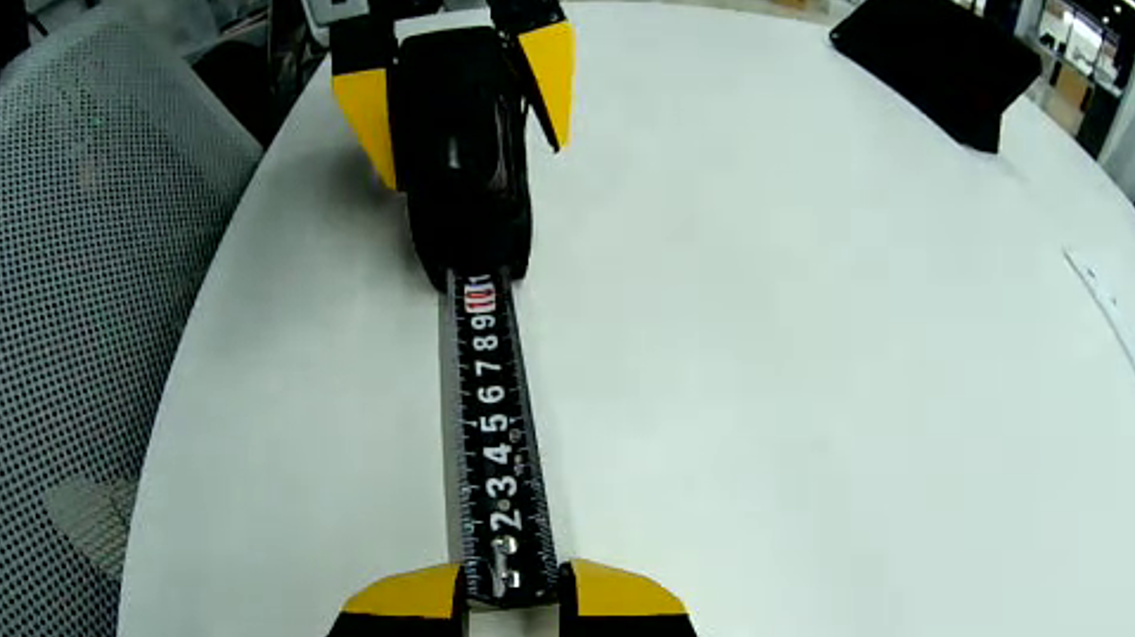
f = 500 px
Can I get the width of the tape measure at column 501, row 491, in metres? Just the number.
0.022
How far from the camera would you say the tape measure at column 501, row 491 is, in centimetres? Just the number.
13.2
